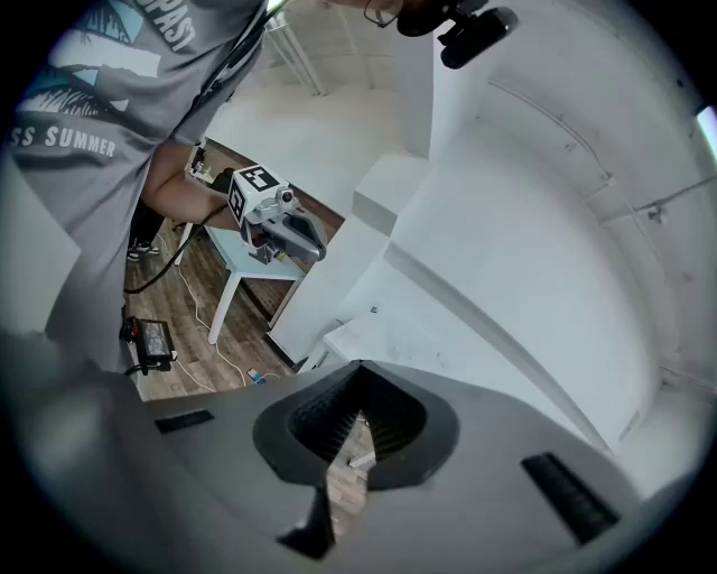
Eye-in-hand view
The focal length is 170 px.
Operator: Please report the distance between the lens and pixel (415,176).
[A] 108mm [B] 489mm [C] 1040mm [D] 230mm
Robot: [C]
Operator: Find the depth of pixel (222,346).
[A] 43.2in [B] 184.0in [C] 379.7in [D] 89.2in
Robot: [A]
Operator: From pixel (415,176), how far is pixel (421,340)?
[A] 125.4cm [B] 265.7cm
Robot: [A]
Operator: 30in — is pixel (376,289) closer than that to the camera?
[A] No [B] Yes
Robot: [A]
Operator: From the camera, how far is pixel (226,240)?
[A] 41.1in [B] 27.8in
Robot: [A]
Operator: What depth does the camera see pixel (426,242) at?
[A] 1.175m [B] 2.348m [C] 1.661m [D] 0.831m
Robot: [A]
